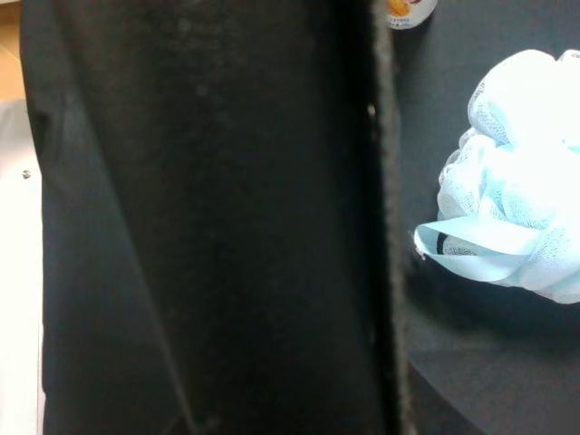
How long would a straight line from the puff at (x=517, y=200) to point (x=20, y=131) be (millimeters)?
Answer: I'd say 363 millimeters.
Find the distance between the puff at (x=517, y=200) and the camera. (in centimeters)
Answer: Roughly 29.4 centimeters.
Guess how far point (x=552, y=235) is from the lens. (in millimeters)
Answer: About 289 millimeters.
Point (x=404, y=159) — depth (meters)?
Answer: Roughly 0.393 meters.
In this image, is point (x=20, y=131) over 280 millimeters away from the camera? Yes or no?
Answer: Yes.
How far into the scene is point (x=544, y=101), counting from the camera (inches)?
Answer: Close to 12.0 inches.
